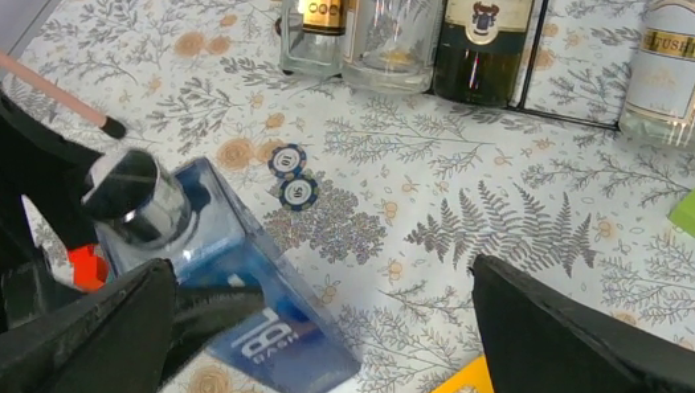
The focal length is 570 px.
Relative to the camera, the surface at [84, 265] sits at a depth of 0.541 m.
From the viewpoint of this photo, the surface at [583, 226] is 0.490 m away.
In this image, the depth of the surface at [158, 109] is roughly 0.651 m.
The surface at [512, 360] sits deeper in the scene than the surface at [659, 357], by 0.038 m.
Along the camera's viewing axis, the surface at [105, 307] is 0.105 m out.
